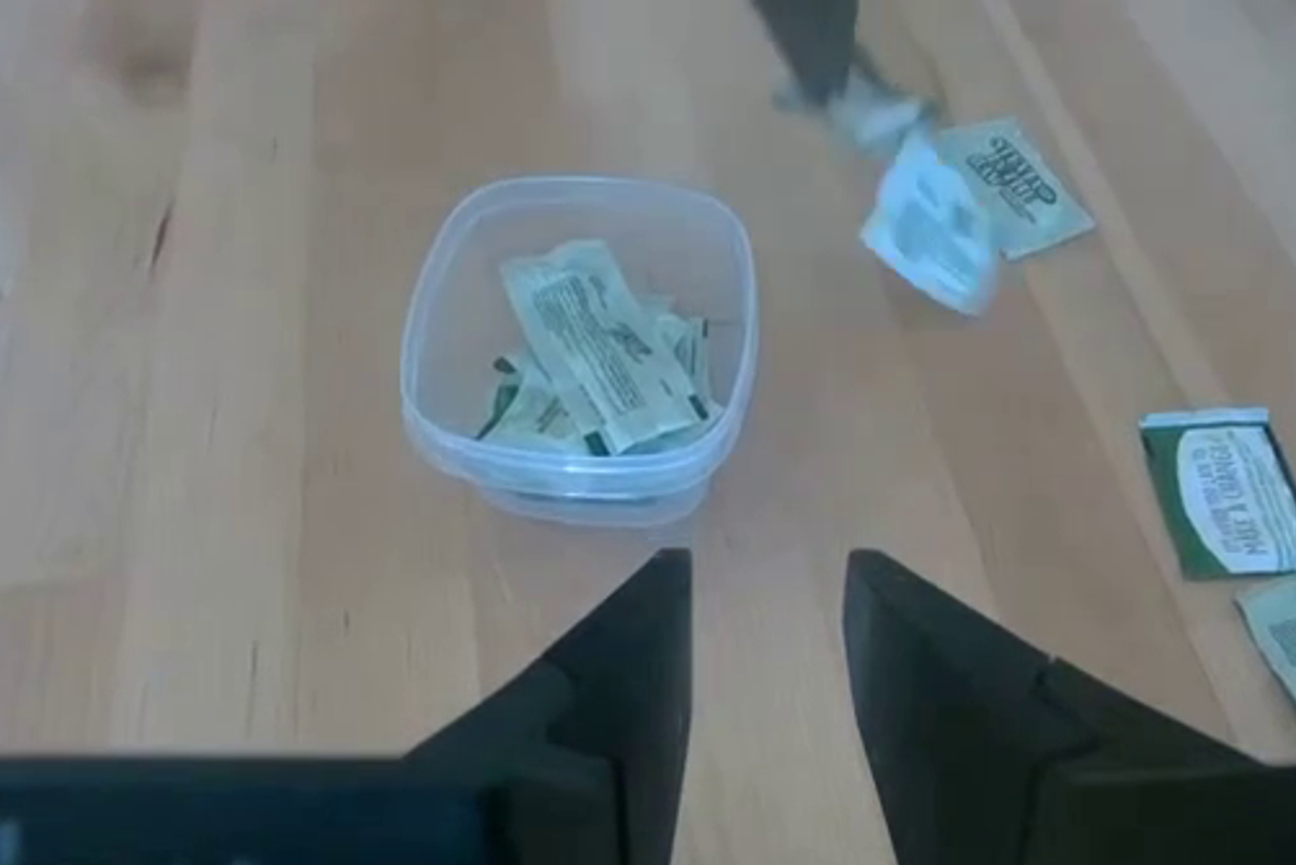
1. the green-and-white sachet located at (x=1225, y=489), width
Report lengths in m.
0.040
